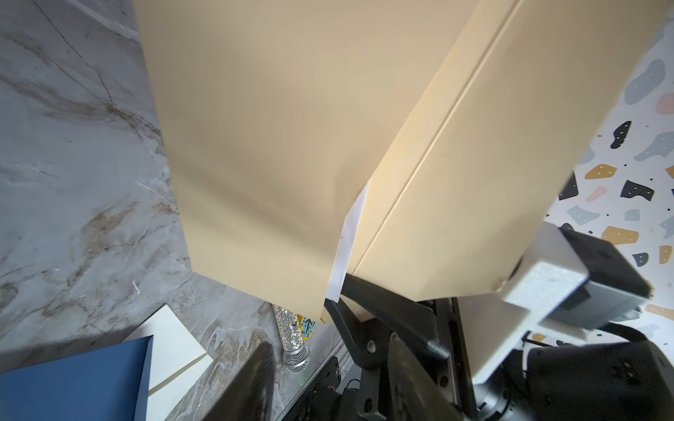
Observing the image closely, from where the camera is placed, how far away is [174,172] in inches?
4.40

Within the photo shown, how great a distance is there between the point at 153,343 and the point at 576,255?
38.2cm

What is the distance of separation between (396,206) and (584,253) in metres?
0.08

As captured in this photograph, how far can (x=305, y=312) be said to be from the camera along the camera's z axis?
170mm

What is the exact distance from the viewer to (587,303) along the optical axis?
0.09m

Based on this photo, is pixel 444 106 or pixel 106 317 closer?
pixel 444 106

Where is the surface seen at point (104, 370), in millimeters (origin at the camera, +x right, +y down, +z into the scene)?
(-241, 149, 249)

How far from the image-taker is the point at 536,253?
9.6cm

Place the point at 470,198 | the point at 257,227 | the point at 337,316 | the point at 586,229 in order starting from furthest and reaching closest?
the point at 586,229 → the point at 337,316 → the point at 257,227 → the point at 470,198

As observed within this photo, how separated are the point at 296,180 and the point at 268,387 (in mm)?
73

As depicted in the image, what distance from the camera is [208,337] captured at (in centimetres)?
34.5

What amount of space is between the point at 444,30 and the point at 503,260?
0.09 m

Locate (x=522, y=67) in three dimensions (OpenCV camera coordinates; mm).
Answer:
(51, -38, 64)

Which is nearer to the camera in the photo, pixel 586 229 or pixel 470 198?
pixel 470 198

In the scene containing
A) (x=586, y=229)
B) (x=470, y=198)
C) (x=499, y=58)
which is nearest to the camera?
(x=499, y=58)

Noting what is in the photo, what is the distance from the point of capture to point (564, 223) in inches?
19.06

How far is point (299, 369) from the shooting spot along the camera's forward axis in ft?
1.42

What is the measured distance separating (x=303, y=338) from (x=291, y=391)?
11.0 centimetres

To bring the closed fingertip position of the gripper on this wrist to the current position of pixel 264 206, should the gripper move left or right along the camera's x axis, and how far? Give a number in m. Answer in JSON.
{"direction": "left", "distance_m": 0.032}

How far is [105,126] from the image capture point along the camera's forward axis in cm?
26.5

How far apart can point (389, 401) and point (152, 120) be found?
15.07 inches

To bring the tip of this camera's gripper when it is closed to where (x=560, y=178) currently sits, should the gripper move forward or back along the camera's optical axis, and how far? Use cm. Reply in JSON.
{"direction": "back", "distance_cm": 1.8}

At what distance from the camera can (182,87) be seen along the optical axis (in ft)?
0.28

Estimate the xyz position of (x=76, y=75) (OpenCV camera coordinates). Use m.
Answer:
(-0.270, -0.142, 0.248)

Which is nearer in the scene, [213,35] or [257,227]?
[213,35]

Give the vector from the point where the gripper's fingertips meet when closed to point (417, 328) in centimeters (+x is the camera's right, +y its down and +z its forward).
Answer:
(4.7, 0.7, 3.8)

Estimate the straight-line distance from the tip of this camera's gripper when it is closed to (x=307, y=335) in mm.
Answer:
440
